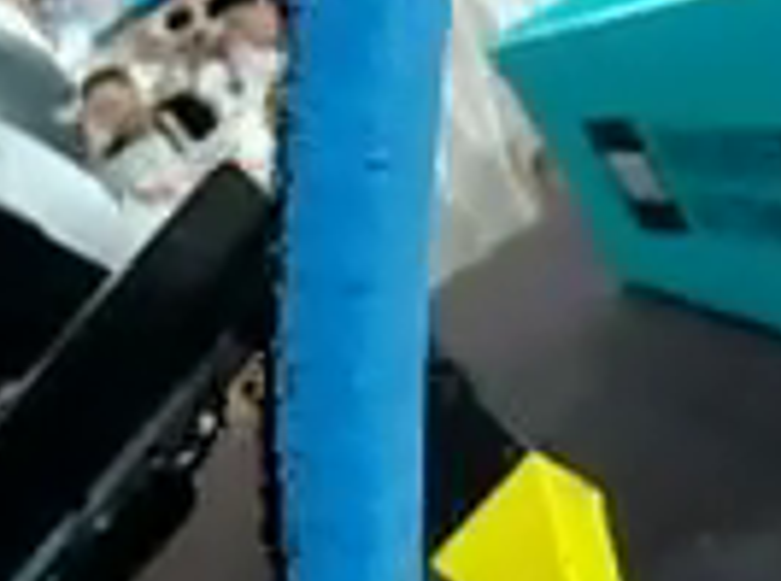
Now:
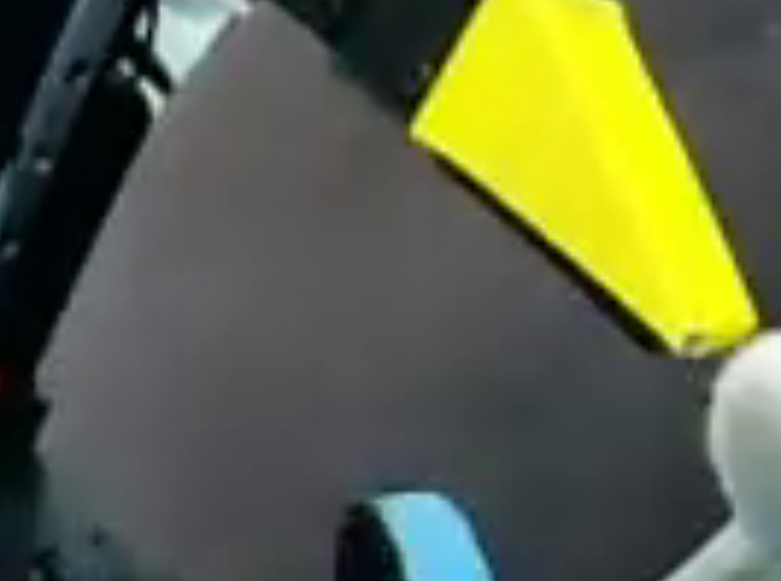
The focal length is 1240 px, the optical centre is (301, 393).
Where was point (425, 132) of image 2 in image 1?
[444, 566]
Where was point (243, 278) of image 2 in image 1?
out of view
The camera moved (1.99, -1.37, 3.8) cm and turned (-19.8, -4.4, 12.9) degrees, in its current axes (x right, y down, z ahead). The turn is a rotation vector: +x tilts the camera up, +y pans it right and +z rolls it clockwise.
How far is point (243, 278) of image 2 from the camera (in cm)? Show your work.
Match in image 1: out of view, so can't triangulate
Depth ≈ 49.4 cm
